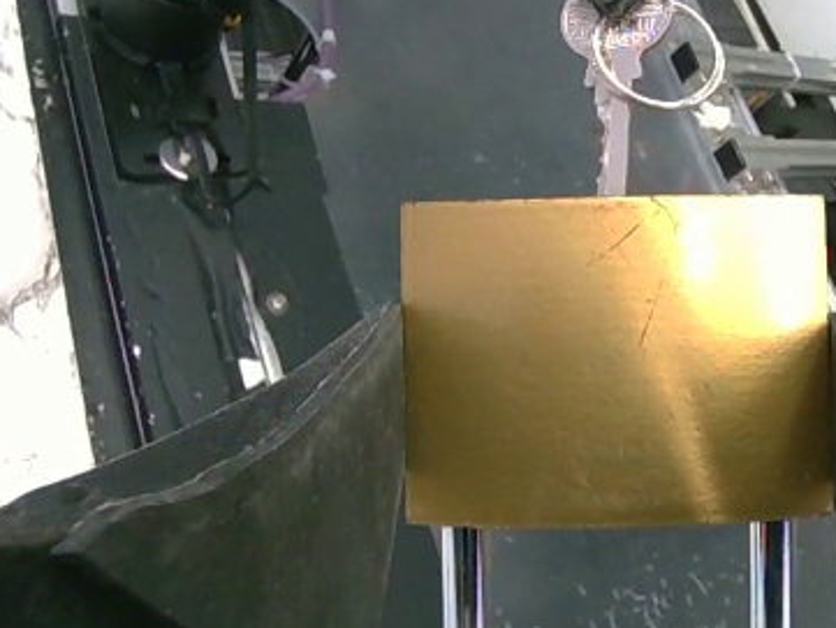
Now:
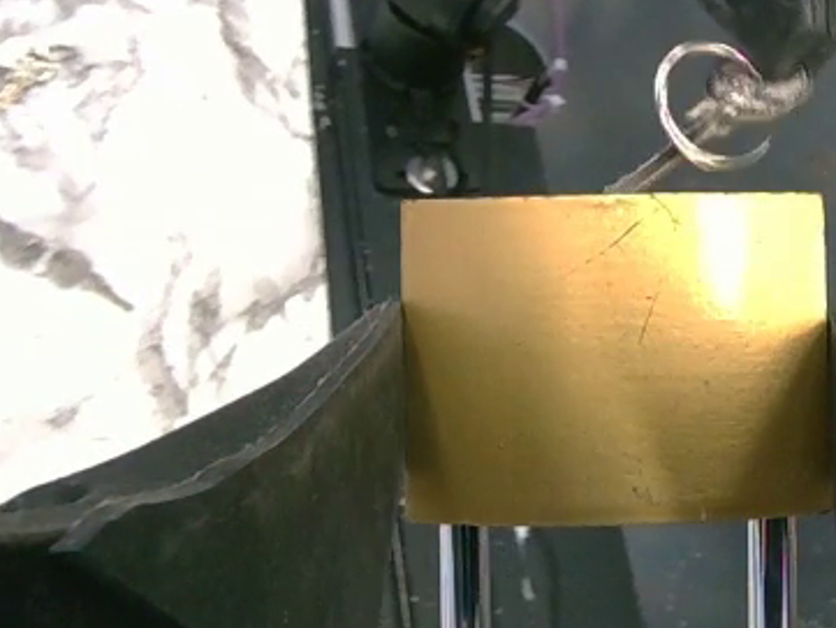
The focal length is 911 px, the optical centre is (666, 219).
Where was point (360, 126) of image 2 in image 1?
[93, 105]
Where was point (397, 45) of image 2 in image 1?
[135, 12]
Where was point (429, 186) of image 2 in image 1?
[185, 171]
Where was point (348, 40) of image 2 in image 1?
[70, 7]
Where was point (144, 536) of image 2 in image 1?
on the gripper
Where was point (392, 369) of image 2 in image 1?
on the gripper
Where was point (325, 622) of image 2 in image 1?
on the gripper
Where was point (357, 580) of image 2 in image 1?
on the gripper
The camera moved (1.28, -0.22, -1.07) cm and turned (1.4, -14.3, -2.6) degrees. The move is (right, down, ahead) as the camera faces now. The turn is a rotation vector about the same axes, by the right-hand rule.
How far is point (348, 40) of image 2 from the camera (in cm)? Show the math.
Same point in image 1: (70, 7)
Lens distortion: too large to triangulate
Estimated depth ≈ 59.6 cm
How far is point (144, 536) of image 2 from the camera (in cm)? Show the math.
Same point in image 1: it moves with the camera, so can't triangulate
Estimated depth ≈ 6.4 cm
